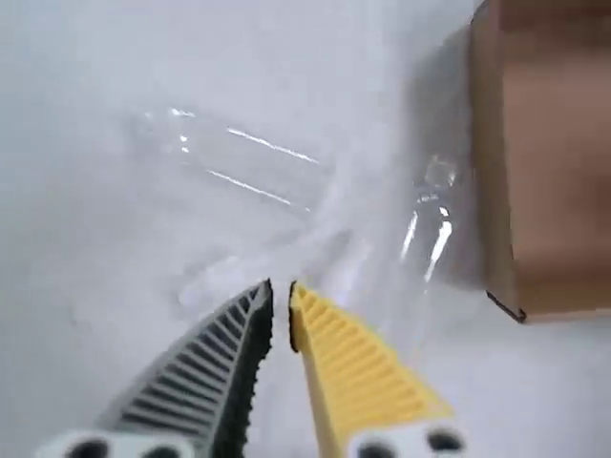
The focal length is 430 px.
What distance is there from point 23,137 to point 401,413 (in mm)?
285

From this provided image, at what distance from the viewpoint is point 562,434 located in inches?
9.50

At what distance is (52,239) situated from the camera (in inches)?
10.61

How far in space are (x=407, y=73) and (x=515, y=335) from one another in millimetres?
158

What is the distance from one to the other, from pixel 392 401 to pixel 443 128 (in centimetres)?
18.7

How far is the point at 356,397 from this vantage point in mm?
91

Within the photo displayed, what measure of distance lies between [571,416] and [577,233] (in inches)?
4.04

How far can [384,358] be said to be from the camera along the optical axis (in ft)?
0.335

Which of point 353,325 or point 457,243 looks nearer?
point 353,325

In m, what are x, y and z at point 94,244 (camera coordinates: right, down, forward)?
(-0.130, 0.011, 0.266)

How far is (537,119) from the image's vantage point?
0.235 meters

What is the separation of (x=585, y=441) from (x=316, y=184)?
0.209 metres

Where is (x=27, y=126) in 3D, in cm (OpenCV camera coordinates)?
(-17.5, -6.3, 27.0)

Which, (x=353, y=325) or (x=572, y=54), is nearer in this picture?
(x=353, y=325)

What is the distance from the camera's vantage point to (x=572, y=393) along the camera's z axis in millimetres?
239

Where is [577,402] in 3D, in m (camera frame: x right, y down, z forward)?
(0.151, 0.097, 0.239)

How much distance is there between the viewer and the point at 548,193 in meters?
0.235

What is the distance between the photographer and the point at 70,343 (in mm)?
271

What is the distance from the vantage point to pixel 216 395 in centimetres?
8.7

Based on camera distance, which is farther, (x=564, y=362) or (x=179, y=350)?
(x=564, y=362)

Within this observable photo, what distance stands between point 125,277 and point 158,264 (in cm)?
2.3
